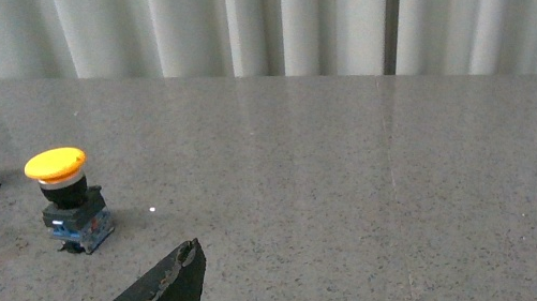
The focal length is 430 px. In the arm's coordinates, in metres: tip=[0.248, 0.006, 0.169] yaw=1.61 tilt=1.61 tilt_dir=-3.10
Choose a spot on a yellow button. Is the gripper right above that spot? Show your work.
Yellow button: at (65, 196)
Where the gripper would land: below the image
Error right in the image ≈ -0.206 m
Error up in the image ≈ 0.184 m
Image right, in the arm's axes = (cos(yaw), sin(yaw)) = (cos(1.61), sin(1.61)) = (-0.039, 0.999)
Image up, in the arm's axes = (-sin(yaw), cos(yaw)) = (-0.999, -0.039)
Move = error right × image right + error up × image up = -0.206 × (-0.039, 0.999) + 0.184 × (-0.999, -0.039) = (-0.176, -0.213) m
Goal = tip + move = (0.248, 0.006) + (-0.176, -0.213) = (0.072, -0.207) m
Distance to move = √((-0.176)² + (-0.213)²) = 0.276 m
Lined up (within 0.02 m)? 0.276 ≥ 0.02, so no
